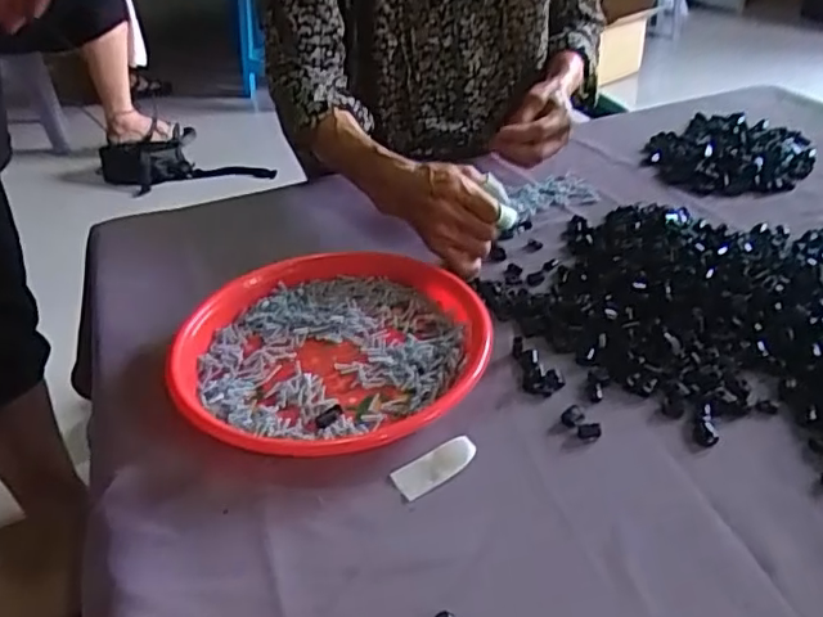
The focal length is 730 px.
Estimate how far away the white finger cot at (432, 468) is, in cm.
47.1
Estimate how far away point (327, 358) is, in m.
0.553
